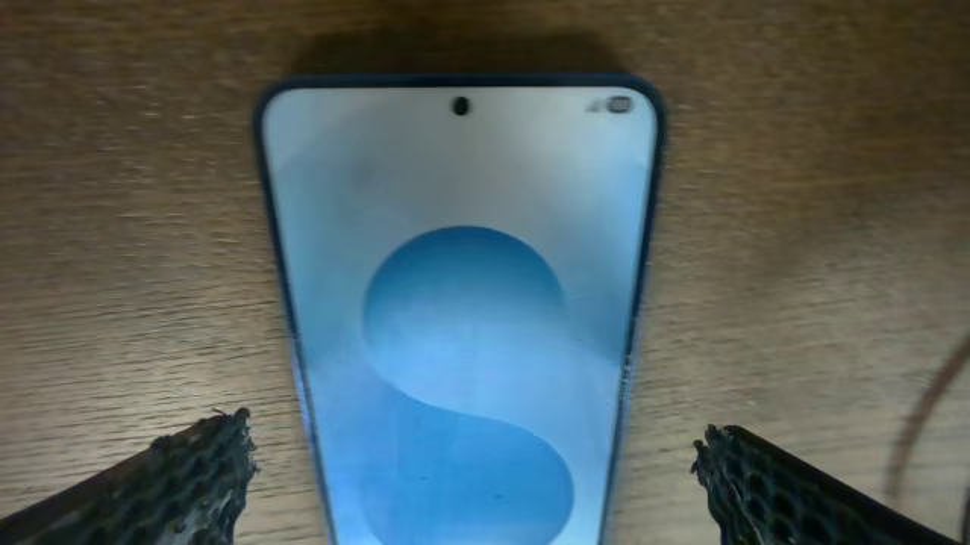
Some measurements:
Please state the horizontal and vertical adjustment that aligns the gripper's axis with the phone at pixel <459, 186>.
Left by 0.4 centimeters, up by 4.6 centimeters.
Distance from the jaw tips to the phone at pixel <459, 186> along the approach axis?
2.1 centimeters.
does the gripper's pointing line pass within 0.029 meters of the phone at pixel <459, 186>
No.
